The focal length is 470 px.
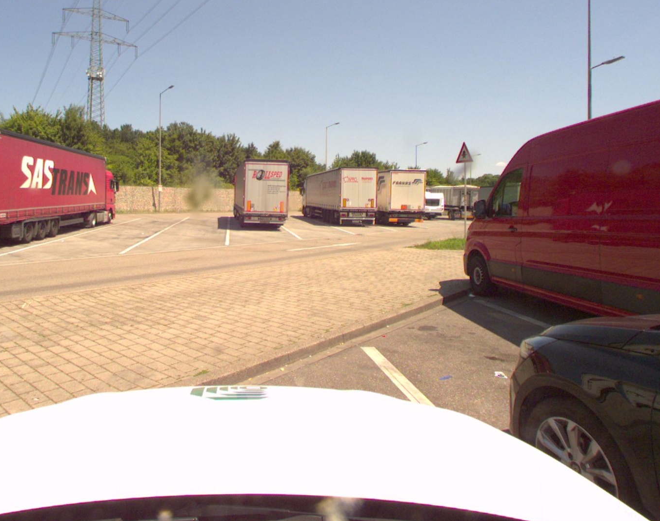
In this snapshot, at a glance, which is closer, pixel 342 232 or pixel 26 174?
pixel 26 174

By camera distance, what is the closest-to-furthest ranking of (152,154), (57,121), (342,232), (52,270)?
(52,270) → (342,232) → (57,121) → (152,154)

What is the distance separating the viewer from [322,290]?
8.19 metres

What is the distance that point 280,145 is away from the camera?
6919 centimetres

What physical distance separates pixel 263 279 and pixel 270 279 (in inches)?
5.7

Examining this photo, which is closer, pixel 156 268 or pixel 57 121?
pixel 156 268

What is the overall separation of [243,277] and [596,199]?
18.5 ft

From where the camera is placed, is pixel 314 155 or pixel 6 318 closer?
pixel 6 318

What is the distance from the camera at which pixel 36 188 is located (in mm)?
16125

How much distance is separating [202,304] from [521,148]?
17.0ft

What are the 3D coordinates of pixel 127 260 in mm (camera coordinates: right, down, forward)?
(-5850, 42, 12825)

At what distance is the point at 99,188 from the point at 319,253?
16054 mm

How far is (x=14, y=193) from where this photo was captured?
14481 mm

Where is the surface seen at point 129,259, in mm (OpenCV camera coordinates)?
(-5867, 17, 13005)

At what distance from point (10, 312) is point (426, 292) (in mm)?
6357

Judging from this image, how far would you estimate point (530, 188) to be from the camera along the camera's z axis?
24.1ft

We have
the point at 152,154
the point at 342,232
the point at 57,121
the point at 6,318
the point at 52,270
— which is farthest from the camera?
the point at 152,154

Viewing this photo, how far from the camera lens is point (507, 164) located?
7.96m

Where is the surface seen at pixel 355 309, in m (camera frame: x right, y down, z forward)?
(0.27, 0.66, 6.89)

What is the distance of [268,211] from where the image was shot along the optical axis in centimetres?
2649

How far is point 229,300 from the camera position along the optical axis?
6880 millimetres

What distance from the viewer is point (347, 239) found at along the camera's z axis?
22.8 metres

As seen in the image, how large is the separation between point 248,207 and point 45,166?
11634 mm
